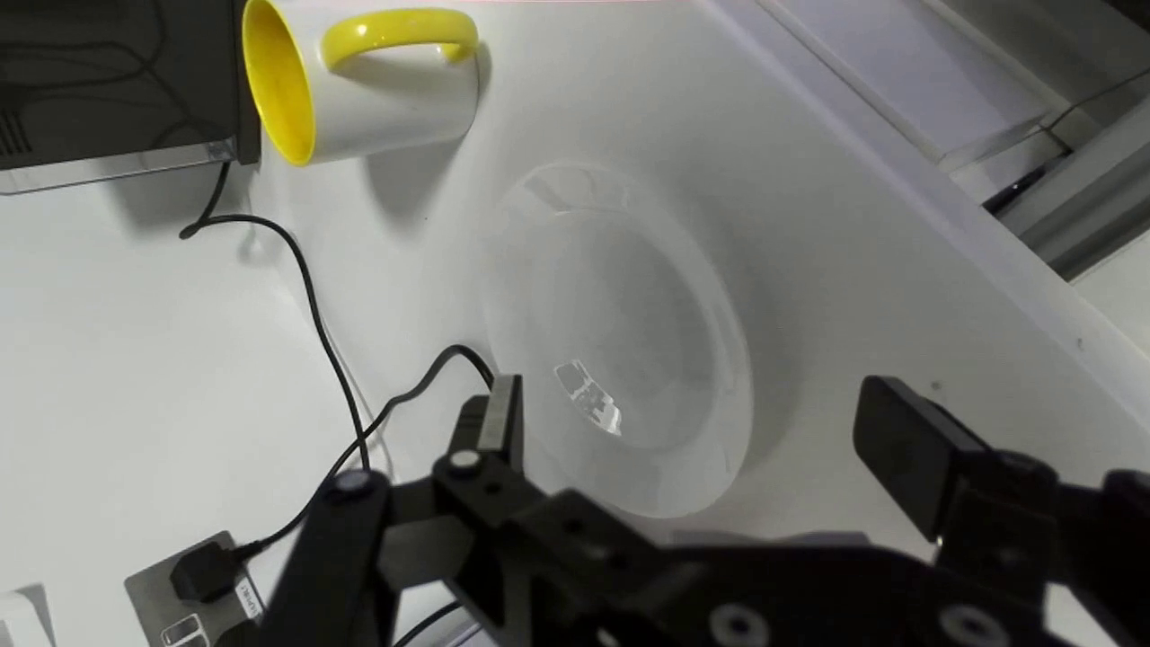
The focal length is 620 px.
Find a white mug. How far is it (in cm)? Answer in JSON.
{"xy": [404, 103], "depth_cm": 31.6}
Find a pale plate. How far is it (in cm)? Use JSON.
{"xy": [619, 314], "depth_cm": 31.2}
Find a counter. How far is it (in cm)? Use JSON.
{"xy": [836, 297], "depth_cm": 22.7}
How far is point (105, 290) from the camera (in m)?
0.67
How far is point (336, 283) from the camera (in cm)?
61.1
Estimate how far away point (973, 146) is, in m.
0.25
